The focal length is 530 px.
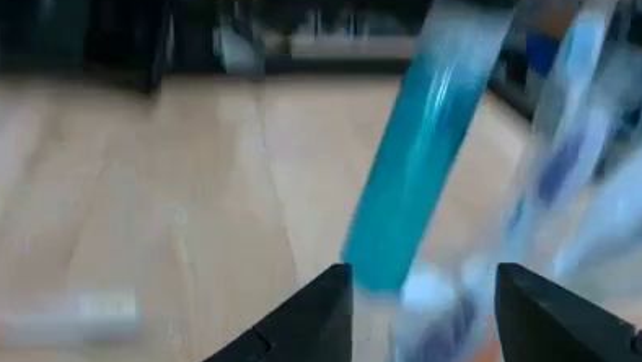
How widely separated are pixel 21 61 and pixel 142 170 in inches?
12.76

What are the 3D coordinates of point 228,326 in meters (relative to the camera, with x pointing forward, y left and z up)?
(0.301, 0.051, -0.082)

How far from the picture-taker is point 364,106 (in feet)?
2.02

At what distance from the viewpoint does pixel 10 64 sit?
0.466 feet

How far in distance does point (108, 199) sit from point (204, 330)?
0.17 meters

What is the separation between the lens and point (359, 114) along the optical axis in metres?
0.59

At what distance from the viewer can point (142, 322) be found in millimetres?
304

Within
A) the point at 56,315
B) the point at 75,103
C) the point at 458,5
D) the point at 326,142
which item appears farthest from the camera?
the point at 75,103

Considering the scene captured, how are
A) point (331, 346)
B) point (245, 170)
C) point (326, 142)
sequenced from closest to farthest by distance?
point (331, 346)
point (245, 170)
point (326, 142)

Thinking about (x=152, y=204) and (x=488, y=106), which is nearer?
(x=152, y=204)

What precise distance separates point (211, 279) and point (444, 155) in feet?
0.75

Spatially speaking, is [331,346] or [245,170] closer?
[331,346]

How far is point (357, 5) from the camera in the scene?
0.551 feet

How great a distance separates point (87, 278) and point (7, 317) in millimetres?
46

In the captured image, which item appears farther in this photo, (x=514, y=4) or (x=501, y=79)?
(x=501, y=79)

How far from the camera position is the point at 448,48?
0.14m

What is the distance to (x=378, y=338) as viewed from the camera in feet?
0.97

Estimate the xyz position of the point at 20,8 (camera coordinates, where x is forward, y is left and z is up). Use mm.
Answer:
(142, 76, 44)

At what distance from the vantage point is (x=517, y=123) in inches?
23.51

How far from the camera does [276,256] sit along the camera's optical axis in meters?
0.36

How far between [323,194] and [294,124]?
0.14 meters

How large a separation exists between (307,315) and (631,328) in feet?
0.15

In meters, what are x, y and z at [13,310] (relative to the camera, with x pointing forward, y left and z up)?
(0.307, 0.170, -0.072)
